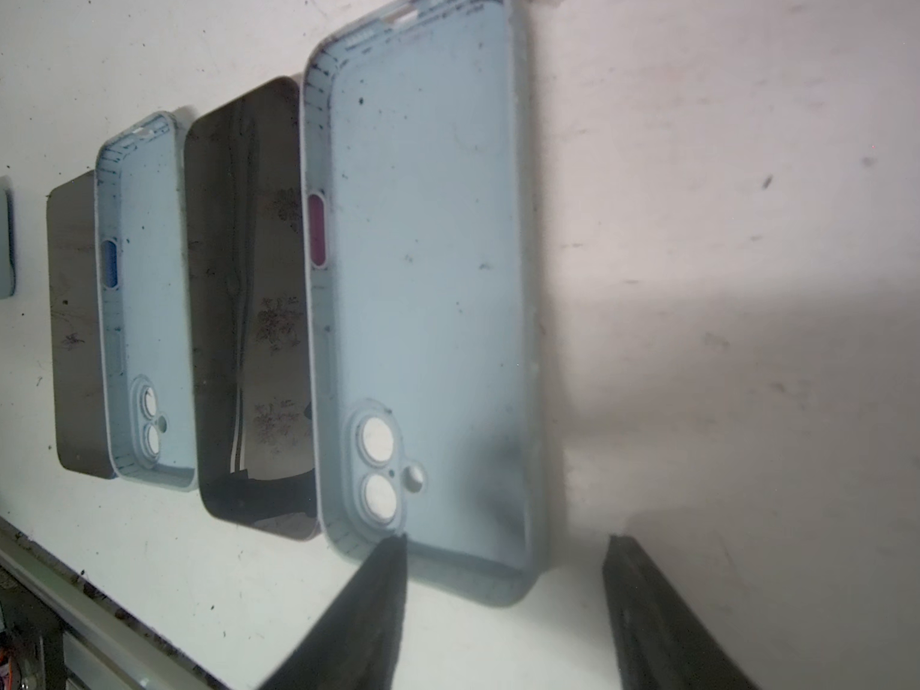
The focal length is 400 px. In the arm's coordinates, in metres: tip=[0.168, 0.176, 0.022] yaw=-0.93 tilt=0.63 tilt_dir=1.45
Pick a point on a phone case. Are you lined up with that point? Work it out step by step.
Phone case: pixel (416, 94)
Going straight down, the gripper lands at: (522, 528)
Error right in the image ~ -0.034 m
Error up in the image ~ 0.113 m
Image right, in the arm's axes = (cos(yaw), sin(yaw)) = (cos(-0.93), sin(-0.93)) = (0.598, -0.802)
Image up, in the arm's axes = (-sin(yaw), cos(yaw)) = (0.802, 0.598)
Move = error right * image right + error up * image up = -0.034 * (0.598, -0.802) + 0.113 * (0.802, 0.598) = (0.070, 0.095) m
Goal = tip + move = (0.168, 0.176) + (0.070, 0.095) = (0.238, 0.271) m
Length of the move = sqrt(0.070**2 + 0.095**2) = 0.118 m
Lined up (within 0.02 m)? 0.118 >= 0.02, so no
